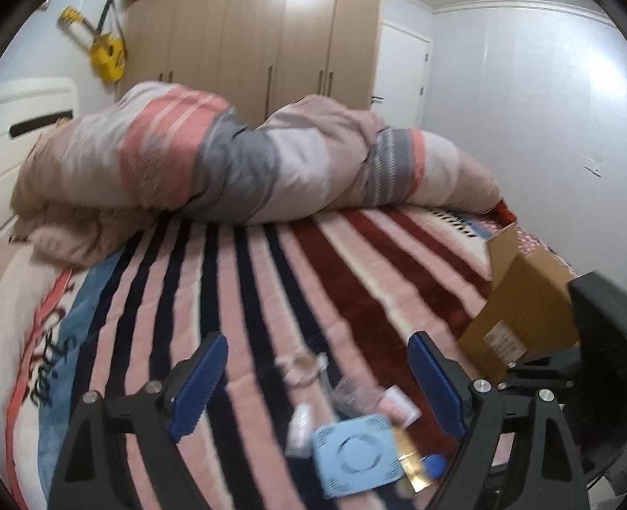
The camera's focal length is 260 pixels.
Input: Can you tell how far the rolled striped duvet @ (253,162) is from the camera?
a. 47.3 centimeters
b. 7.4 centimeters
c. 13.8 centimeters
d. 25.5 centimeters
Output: a.
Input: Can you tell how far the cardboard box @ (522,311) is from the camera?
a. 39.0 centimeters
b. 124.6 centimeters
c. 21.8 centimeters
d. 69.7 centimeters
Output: c.
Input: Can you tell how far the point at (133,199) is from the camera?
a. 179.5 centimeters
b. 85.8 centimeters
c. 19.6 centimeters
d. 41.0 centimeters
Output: d.
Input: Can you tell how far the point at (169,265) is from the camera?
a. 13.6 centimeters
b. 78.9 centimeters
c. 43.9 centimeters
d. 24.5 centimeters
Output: c.
